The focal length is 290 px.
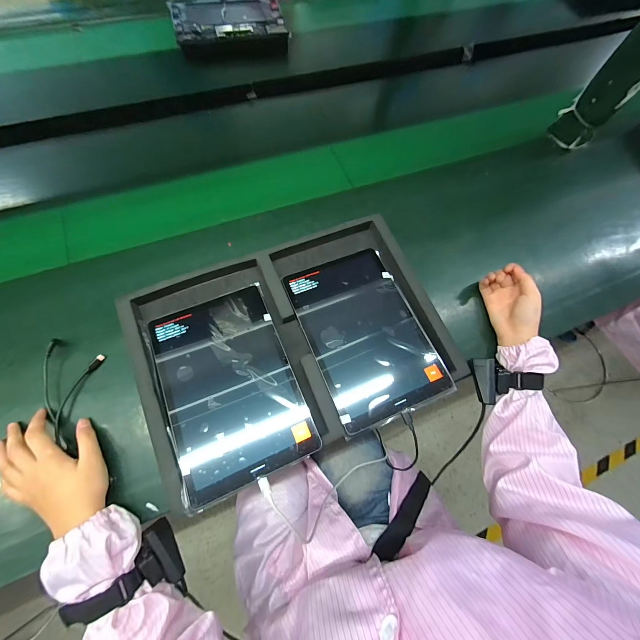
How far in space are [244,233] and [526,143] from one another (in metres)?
0.640

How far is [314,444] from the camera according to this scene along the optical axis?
0.361m

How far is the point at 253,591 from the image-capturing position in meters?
0.450

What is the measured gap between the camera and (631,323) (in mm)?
854

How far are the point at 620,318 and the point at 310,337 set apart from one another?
3.401 ft

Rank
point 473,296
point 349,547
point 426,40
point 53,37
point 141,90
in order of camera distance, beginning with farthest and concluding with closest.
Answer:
point 426,40 > point 141,90 > point 53,37 > point 473,296 > point 349,547

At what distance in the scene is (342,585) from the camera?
0.957 ft

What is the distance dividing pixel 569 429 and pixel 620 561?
1.298 m

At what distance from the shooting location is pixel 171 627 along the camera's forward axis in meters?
0.324

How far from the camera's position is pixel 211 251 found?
0.488 meters

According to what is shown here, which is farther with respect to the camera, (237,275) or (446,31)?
(446,31)

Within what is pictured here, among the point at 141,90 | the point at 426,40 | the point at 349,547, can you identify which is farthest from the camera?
the point at 426,40

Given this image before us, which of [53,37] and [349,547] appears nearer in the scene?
[349,547]

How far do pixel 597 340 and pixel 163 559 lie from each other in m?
1.707

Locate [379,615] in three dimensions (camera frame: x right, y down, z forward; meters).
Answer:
(0.051, 0.254, 0.245)

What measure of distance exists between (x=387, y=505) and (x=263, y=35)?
1023mm

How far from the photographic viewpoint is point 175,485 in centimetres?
33.8

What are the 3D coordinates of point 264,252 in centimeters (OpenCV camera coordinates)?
(-8.8, -10.5, 44.8)

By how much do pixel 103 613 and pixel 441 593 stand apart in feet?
1.122

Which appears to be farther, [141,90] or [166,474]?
[141,90]

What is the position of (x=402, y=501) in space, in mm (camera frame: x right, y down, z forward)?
(140, 307, 482)

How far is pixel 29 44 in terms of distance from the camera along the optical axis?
790mm

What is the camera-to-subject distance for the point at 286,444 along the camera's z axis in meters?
0.360
